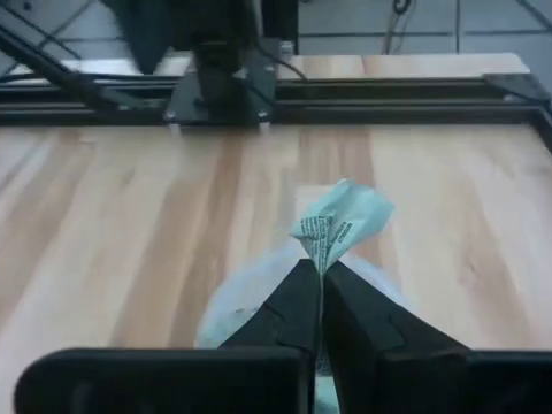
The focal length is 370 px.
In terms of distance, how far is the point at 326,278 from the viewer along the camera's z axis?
0.295ft

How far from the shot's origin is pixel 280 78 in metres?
0.488

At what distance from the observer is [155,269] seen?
315mm

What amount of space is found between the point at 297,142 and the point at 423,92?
0.177 m

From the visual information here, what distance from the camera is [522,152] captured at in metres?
0.392

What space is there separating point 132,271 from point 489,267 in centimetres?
29.4

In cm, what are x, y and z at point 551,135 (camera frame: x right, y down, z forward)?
(30.1, -7.9, 39.8)

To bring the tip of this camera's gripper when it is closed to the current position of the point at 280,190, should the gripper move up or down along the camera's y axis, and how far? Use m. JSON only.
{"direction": "up", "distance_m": 0.036}

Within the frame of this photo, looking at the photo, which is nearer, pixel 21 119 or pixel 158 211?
pixel 158 211

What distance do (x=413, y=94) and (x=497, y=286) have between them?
266mm

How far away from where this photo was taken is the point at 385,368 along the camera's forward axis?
2.20 inches

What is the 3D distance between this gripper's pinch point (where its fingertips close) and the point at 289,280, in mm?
23

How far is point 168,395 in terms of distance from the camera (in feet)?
0.117

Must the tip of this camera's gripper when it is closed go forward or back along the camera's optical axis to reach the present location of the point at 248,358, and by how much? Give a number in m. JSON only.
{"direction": "back", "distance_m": 0.074}

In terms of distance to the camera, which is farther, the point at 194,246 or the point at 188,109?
the point at 188,109

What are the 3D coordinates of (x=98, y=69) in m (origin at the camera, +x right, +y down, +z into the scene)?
(-0.265, -0.205, 0.557)

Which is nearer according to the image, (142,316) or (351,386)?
(351,386)

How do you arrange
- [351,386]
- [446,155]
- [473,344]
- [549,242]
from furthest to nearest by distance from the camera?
[446,155], [549,242], [473,344], [351,386]

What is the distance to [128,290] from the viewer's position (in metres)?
0.303

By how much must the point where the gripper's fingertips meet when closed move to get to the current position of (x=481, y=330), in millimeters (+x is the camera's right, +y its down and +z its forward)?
(135, 69, 153)

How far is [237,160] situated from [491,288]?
26.8cm

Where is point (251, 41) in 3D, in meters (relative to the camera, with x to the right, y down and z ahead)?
(-0.026, -0.175, 0.396)

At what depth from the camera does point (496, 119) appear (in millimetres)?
430

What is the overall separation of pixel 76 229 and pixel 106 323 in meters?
0.112

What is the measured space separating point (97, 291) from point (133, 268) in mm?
33

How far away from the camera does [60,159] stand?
0.425m

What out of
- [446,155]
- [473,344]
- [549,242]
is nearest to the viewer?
[473,344]
